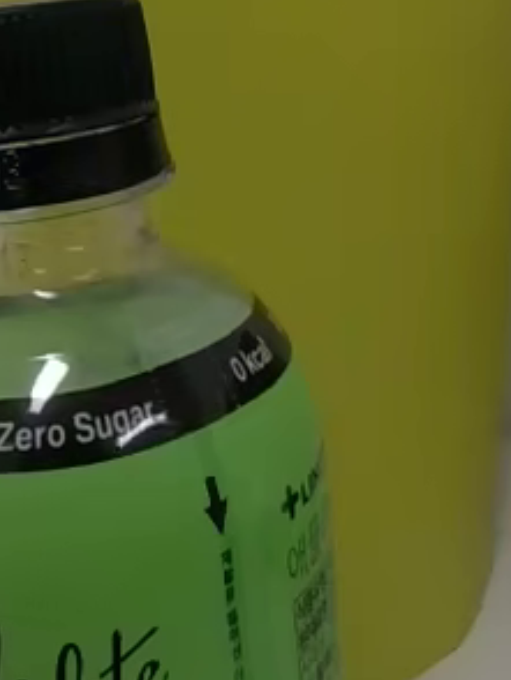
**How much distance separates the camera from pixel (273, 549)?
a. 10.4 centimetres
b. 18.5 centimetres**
a.

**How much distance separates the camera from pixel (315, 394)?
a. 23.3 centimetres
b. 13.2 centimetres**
a.

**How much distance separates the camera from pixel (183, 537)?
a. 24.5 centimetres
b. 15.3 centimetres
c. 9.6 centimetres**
c.

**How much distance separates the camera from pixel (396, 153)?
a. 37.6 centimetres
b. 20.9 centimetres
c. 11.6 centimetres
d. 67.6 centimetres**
b.

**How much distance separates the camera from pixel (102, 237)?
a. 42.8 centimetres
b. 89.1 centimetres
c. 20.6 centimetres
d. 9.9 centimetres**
d.

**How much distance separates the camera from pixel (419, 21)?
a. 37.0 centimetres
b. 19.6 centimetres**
b.

